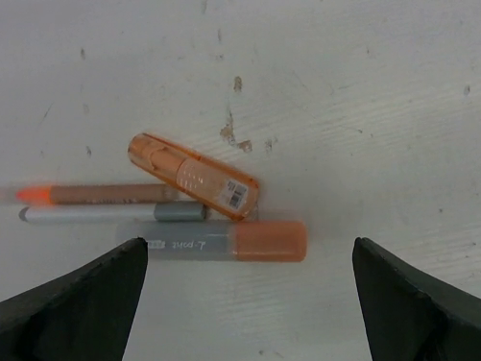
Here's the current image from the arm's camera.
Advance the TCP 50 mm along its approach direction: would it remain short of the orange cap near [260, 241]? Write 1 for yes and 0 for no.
0
